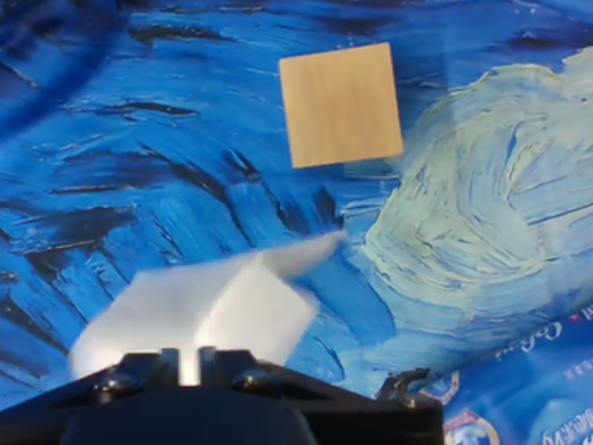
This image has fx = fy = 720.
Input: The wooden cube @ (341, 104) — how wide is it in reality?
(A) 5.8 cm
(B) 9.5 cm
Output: A
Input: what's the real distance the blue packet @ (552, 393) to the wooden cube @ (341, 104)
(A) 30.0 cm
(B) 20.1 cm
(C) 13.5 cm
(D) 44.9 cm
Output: B
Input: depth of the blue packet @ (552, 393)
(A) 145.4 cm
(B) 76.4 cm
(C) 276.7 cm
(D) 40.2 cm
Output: D
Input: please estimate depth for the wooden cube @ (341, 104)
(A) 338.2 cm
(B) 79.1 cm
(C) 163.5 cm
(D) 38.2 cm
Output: D
